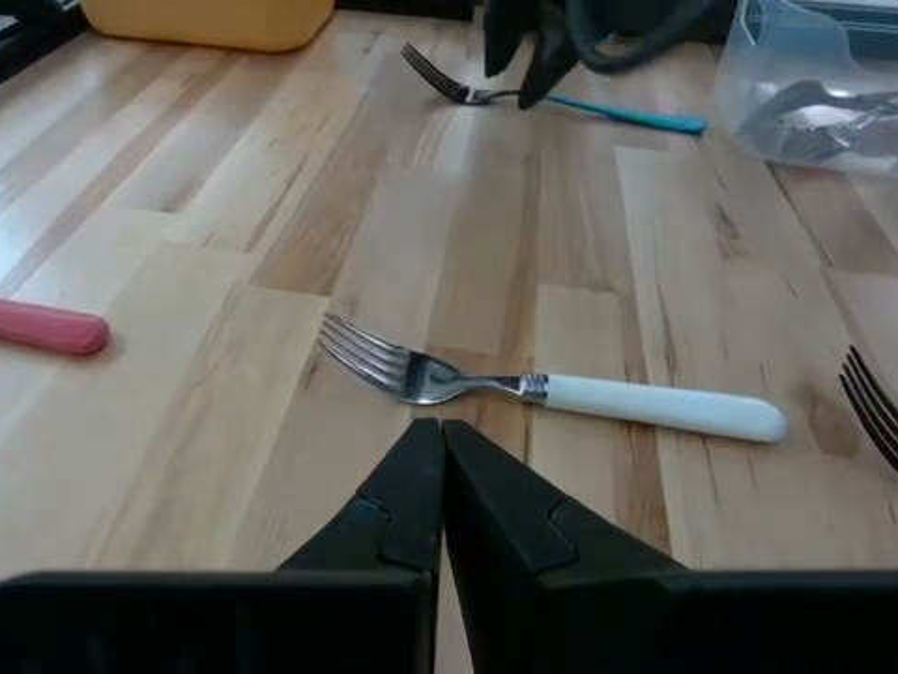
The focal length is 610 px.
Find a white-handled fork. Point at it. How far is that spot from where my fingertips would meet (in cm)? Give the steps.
Where the fingertips would meet: pixel (445, 448), depth ≈ 11.0 cm
White-handled fork: pixel (408, 373), depth ≈ 23.3 cm
Forward = object depth - fingertip depth = 23.3 - 11.0 = 12.3 cm
Right of the fingertips ≈ -0.3 cm
Down from the fingertips ≈ -0.7 cm
Straight-line distance = √(forward² + right² + down²) = √(12.3² + (-0.3)² + (-0.7)²) = 12.3 cm
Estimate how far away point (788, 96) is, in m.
0.343
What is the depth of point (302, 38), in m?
0.456
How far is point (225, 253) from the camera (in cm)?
28.5
